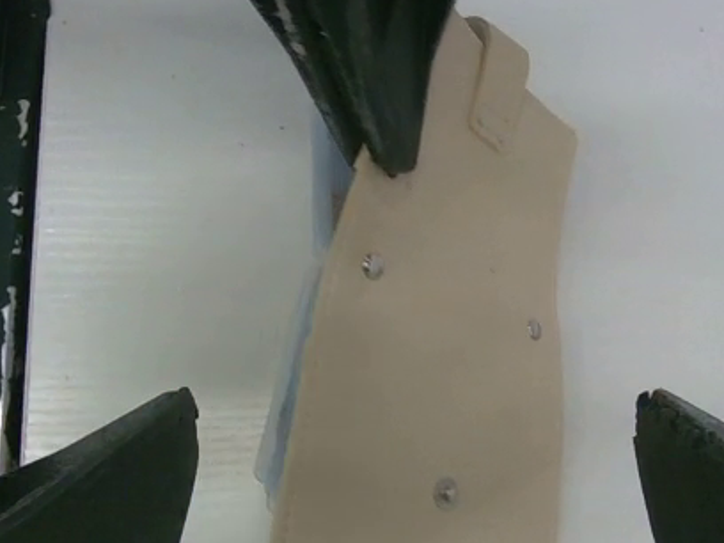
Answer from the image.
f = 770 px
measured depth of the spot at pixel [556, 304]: 25.8 centimetres
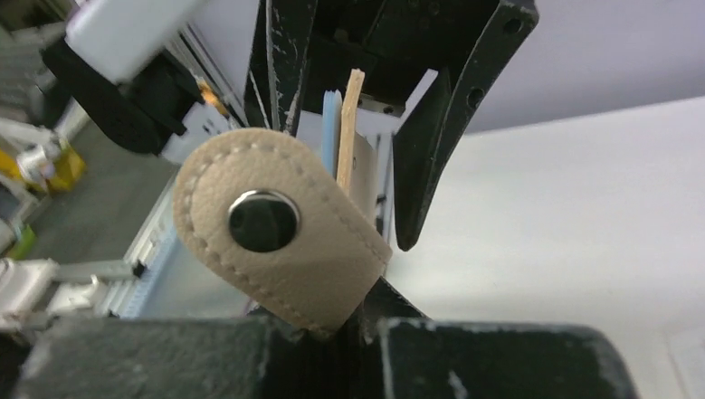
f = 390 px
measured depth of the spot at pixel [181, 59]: 68.7 centimetres
